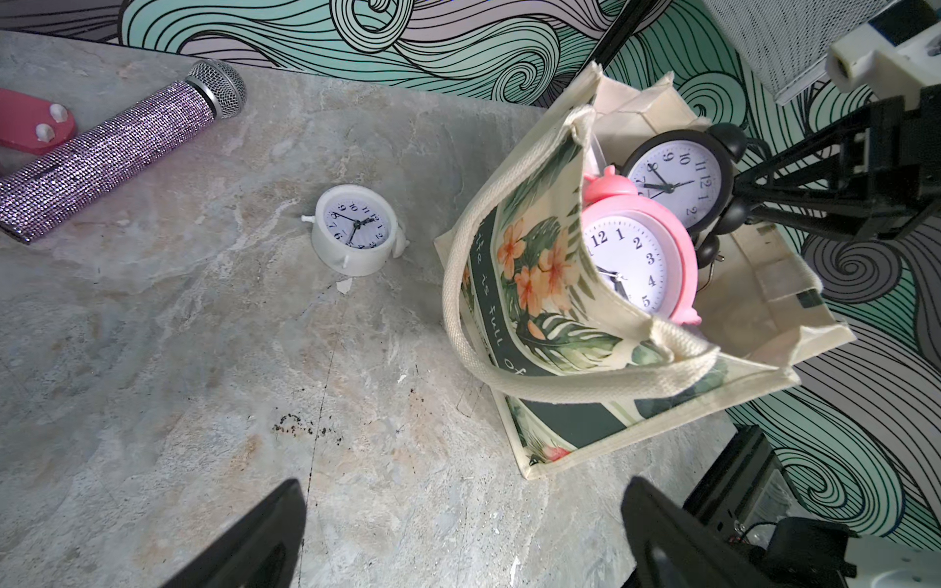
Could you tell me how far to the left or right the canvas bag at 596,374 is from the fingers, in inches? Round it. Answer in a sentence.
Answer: The lateral offset of the canvas bag at 596,374 from the gripper fingertips is 3 inches right.
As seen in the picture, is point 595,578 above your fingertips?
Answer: No.
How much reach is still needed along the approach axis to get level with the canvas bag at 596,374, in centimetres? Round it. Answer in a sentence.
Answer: Only counting the approach direction, the canvas bag at 596,374 is forward of the fingertip plane by 10 centimetres.
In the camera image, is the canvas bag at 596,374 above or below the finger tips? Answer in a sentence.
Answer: The canvas bag at 596,374 appears above the finger tips in the camera image.
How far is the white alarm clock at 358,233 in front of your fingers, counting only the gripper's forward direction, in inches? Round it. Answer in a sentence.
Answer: The axial distance from the jaws to the white alarm clock at 358,233 is 11 inches.
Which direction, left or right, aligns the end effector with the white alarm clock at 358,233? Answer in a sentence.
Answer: Relative to my fingers, the white alarm clock at 358,233 is on my left.
